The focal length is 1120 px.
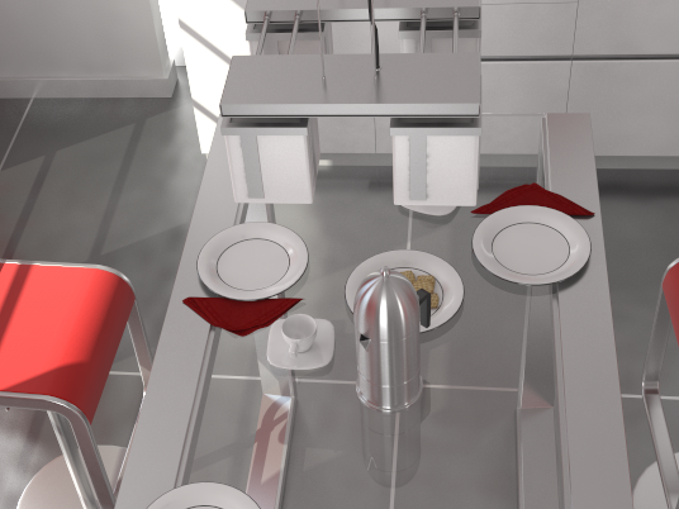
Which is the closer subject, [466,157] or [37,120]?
[466,157]

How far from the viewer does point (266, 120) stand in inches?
52.7

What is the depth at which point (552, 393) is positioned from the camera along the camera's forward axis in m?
1.90

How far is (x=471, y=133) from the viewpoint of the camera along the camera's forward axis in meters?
1.31

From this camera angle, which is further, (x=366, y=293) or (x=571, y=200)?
(x=571, y=200)

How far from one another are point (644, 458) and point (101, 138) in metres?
2.22

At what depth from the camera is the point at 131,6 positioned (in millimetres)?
4024

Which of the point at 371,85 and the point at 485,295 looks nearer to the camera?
the point at 371,85

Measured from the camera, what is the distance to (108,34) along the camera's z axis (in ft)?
13.5

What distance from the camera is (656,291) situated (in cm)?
342

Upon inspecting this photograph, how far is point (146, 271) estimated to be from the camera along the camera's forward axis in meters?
3.60

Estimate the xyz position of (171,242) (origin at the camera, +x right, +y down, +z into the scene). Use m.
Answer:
(-0.56, -0.04, 3.69)

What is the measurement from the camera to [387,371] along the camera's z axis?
71.6 inches

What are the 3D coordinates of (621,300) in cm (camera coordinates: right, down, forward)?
(82, 14, 340)

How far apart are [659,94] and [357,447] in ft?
6.93

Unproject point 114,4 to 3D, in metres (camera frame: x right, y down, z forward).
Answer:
(-0.81, -0.91, 4.02)

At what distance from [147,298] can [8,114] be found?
122 cm

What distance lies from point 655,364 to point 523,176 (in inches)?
27.9

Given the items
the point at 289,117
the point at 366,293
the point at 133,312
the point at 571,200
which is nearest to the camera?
the point at 289,117

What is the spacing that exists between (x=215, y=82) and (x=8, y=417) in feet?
4.14

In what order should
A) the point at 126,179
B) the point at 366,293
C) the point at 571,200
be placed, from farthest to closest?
the point at 126,179 > the point at 571,200 > the point at 366,293

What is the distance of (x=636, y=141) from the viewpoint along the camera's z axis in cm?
368

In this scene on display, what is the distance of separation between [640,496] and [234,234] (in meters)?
1.35
